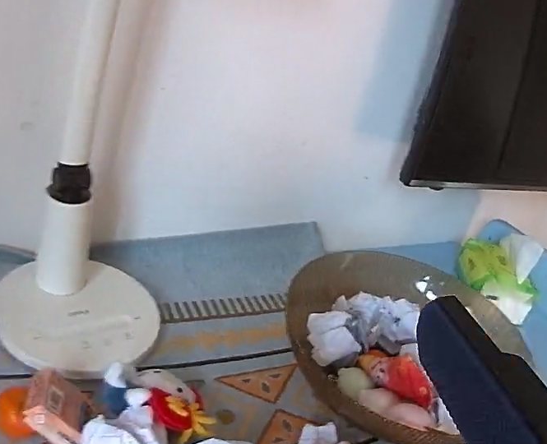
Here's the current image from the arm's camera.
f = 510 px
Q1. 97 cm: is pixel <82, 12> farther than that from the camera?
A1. nope

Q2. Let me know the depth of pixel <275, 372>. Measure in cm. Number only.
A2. 47.1

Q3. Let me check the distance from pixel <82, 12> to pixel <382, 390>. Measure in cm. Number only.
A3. 41.8

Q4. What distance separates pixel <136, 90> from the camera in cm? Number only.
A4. 46.0

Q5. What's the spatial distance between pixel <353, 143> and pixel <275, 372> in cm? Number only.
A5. 30.4

